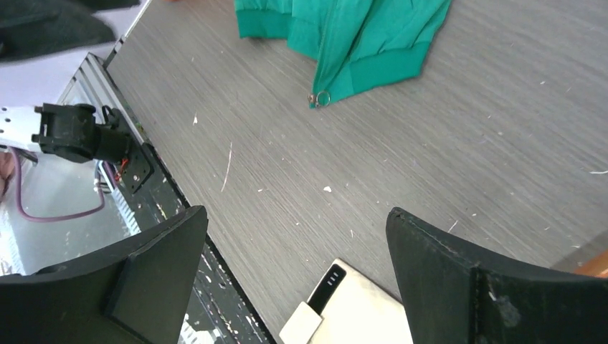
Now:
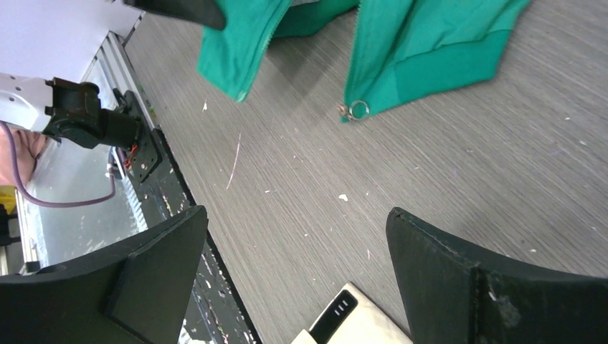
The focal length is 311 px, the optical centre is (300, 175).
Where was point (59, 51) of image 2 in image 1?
[38, 73]
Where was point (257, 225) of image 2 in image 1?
[253, 220]
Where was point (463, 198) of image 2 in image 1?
[422, 181]
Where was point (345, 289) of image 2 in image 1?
[334, 263]
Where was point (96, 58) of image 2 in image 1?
[75, 78]
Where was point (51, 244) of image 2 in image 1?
[31, 265]
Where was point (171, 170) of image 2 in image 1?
[164, 179]
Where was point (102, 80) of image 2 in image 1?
[83, 99]
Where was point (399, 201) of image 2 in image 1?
[373, 187]
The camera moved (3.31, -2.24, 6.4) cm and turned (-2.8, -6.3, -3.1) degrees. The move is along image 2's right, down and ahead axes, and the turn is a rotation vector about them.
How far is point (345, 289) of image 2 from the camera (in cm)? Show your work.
Match in image 1: (334, 263)
Lens distortion: small
Without the rotation = (334, 263) rotated by (2.8, 6.3, 3.1) degrees = (364, 251)
Parallax in y = 251 - 289 = -38 px
Pixels from centre = 251 - 175 = 76 px
Depth = (focal length * move down - pixels from centre * move ahead) / parallax = (311 * (-2.24) - 76 * 6.4) / (-38) = (-696.64 - 486.4) / (-38) = -1183.04 / (-38) = 31.1 cm
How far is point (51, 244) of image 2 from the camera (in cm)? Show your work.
Match in image 1: (31, 265)
Lens distortion: small
Without the rotation = (31, 265) rotated by (2.8, 6.3, 3.1) degrees = (85, 230)
Parallax in x = 85 - 51 = 34 px
Pixels from centre = 85 - 300 = -215 px
Depth = (focal length * move right - pixels from centre * move ahead) / parallax = (311 * 3.31 - (-215) * 6.4) / 34 = (1029.41 - (-1376)) / 34 = 2405.41 / 34 = 70.7 cm
